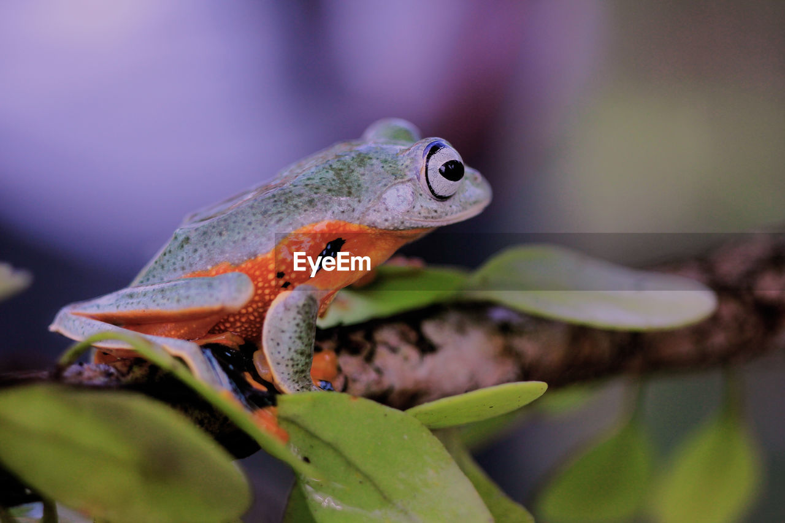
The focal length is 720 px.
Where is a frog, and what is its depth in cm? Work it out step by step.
Pixel: (263, 248)
Endpoints: (106, 354), (461, 159)
Apparent size = sqrt((461 - 106)**2 + (354 - 159)**2) = 405 px
Real size ~ 6.3 cm
Depth = focal length * real size / apparent size = 720 * 6.3 / 405 = 11.2 cm
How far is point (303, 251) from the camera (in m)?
0.114
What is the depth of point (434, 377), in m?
0.114
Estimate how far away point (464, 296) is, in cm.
12.6
